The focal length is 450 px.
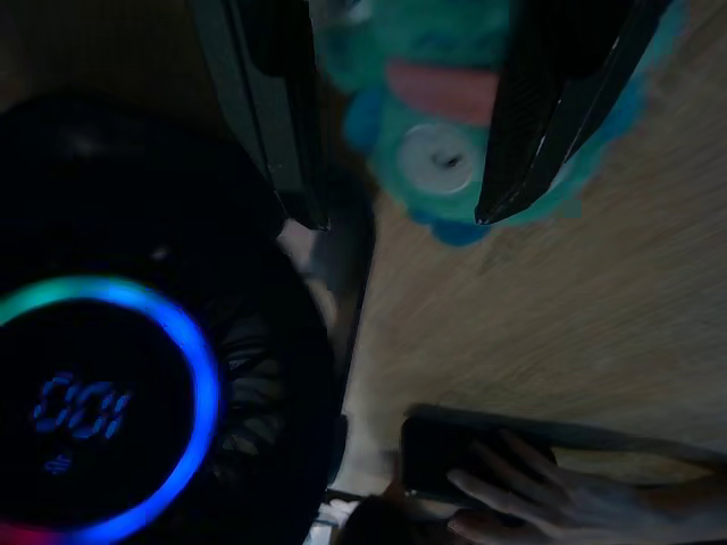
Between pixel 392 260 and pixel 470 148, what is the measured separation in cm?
9.5

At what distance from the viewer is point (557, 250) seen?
0.186 meters

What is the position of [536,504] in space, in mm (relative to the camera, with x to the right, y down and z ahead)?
(150, 194, 386)

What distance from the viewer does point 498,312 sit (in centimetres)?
23.9

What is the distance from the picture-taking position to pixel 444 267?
0.208m

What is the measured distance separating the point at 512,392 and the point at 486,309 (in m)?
0.132

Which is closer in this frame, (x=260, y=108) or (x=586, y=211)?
(x=260, y=108)

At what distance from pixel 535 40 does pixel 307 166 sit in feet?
0.140

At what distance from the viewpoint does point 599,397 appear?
32.5 cm

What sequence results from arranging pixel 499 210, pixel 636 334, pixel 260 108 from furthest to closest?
pixel 636 334 → pixel 499 210 → pixel 260 108

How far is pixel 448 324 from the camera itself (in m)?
0.258

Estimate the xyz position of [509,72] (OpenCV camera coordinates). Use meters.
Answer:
(0.027, -0.039, 0.084)

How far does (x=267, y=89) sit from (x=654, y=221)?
15.4 centimetres

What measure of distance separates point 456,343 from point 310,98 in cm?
22.4

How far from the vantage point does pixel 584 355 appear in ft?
0.882

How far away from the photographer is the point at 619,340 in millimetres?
245

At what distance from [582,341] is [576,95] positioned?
215mm

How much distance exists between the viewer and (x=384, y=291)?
0.765 feet

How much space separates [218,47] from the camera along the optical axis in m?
0.064

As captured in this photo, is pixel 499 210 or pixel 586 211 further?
pixel 586 211

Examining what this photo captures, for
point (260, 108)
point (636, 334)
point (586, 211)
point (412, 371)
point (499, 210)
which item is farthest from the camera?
point (412, 371)

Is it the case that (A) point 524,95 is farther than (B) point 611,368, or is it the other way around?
(B) point 611,368

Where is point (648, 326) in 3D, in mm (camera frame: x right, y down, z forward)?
(144, 24, 227)
